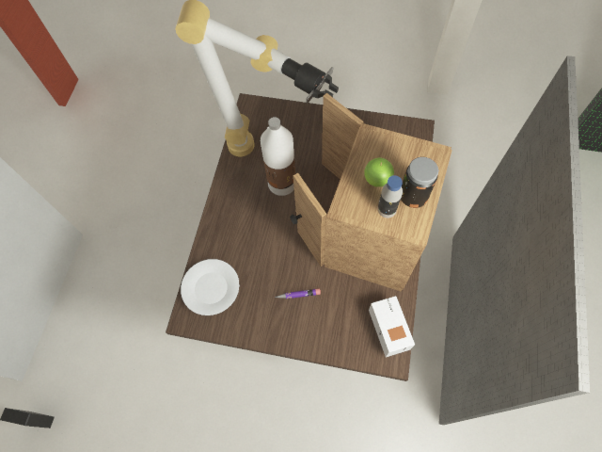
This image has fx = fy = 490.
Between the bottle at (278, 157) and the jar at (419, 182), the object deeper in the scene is the bottle.
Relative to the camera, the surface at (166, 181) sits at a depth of 2.56 m.
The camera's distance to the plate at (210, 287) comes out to 1.39 m.
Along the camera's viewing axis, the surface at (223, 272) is 1.40 m out.
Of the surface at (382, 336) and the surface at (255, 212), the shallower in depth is the surface at (382, 336).
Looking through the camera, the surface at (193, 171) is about 2.58 m away.
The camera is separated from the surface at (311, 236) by 1.31 m.
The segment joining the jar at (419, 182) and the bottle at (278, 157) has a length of 0.44 m.
